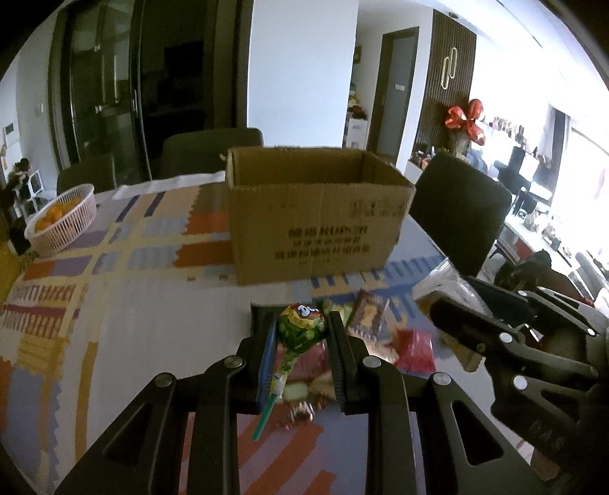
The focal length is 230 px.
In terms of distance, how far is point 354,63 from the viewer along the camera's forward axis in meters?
3.014

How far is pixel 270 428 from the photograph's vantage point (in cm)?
18.3

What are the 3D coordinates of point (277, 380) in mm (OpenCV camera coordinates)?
(-13, 63, 109)

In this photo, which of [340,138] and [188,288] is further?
[340,138]

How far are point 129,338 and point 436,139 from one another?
2.949 m

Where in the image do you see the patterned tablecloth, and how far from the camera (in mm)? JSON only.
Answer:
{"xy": [133, 305], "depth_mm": 272}

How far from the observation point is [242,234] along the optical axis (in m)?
0.257

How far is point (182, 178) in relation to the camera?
60.4cm

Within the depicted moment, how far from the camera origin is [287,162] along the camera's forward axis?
0.350 m

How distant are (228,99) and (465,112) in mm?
2556

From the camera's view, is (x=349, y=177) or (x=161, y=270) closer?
(x=161, y=270)

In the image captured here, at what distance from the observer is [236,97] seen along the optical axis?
1078 millimetres

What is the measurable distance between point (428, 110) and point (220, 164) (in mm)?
2360

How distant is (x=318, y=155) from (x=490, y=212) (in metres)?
0.600

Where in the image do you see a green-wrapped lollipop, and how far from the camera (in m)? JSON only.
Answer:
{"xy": [301, 328], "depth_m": 0.106}

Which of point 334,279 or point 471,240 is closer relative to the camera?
point 334,279

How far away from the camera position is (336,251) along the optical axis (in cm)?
31.1

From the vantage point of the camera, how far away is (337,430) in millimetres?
185

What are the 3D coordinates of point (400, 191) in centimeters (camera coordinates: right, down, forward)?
(12.2, -8.2, 26.0)

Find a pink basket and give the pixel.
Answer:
[65,219]
